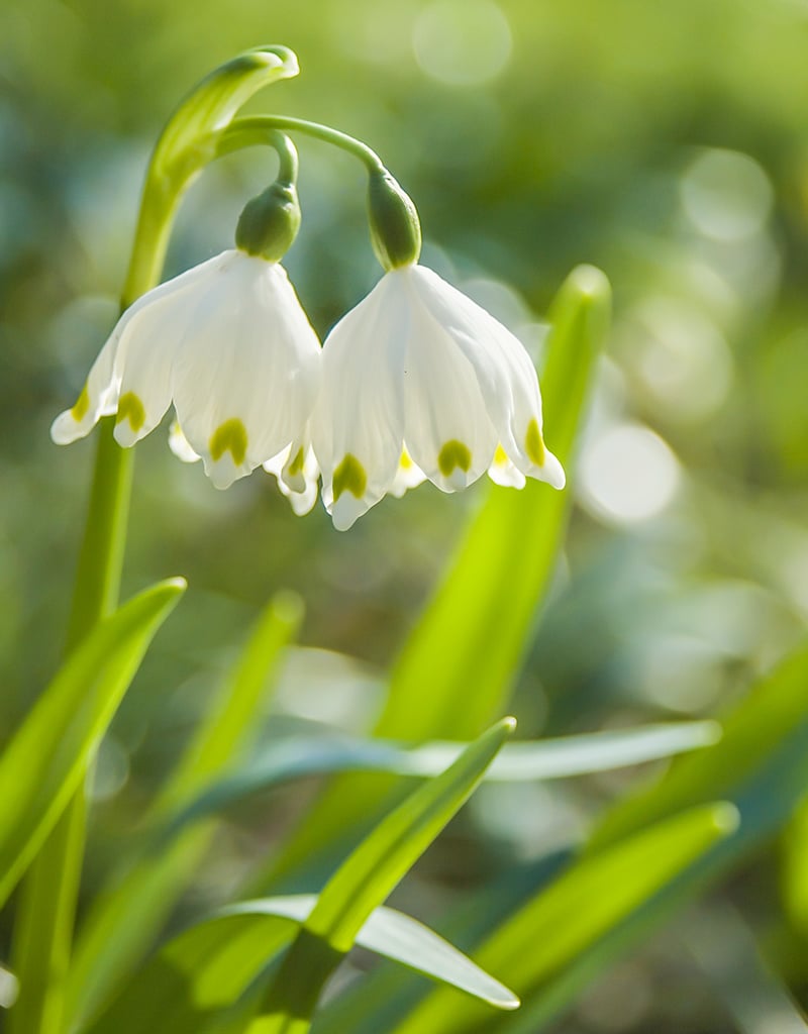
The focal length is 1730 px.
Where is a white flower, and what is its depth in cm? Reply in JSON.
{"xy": [208, 368], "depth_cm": 14.8}
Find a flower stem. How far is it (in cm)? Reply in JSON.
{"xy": [296, 125], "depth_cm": 15.4}
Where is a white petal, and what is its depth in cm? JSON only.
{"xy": [363, 403], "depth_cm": 14.7}
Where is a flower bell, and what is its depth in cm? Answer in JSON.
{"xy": [421, 385], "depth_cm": 14.9}
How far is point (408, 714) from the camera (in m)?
0.227
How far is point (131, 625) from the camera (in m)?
0.165
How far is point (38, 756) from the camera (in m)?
0.170
